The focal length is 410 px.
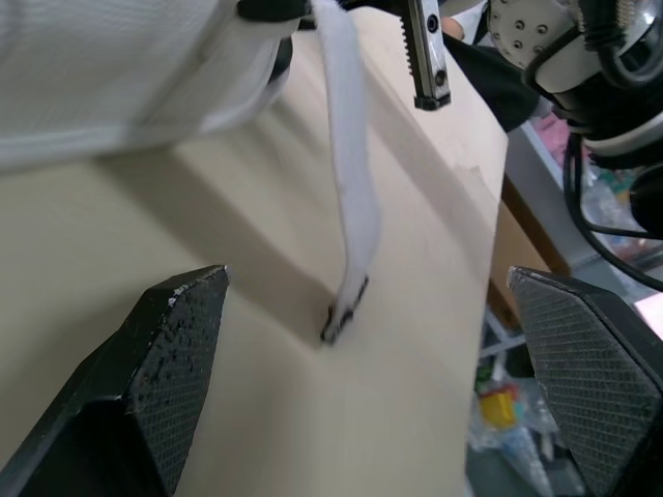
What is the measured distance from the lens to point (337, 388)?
0.122 metres

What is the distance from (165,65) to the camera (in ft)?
0.318

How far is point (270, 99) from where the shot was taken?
16.7 centimetres

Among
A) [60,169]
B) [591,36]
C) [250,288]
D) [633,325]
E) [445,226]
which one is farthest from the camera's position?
[445,226]

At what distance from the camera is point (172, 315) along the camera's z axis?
0.070m

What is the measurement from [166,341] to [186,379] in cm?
1.1

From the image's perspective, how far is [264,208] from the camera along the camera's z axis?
0.457 feet

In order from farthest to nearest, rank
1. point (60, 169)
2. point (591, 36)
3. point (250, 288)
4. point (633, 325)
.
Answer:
point (591, 36) > point (250, 288) > point (60, 169) > point (633, 325)

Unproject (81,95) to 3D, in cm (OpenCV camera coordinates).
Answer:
(-5.4, -3.3, 8.7)

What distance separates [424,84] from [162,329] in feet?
0.425

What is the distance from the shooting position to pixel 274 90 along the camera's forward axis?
164 millimetres

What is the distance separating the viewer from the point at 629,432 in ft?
0.199

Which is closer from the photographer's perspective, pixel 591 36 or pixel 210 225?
pixel 210 225

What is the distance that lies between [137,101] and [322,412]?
9.6cm

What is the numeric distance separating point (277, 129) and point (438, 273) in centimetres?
11.2

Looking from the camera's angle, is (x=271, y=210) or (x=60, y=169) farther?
(x=271, y=210)

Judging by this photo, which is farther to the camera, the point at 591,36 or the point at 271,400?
the point at 591,36

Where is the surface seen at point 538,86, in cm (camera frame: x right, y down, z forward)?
(11.0, -8.8, 21.9)

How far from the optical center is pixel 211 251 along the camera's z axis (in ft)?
0.378

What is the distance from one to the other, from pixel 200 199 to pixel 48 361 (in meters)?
0.060

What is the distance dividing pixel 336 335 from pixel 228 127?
0.081 m

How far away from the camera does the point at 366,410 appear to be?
0.410ft

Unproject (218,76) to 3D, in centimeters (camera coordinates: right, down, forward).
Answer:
(-3.3, -5.0, 11.8)
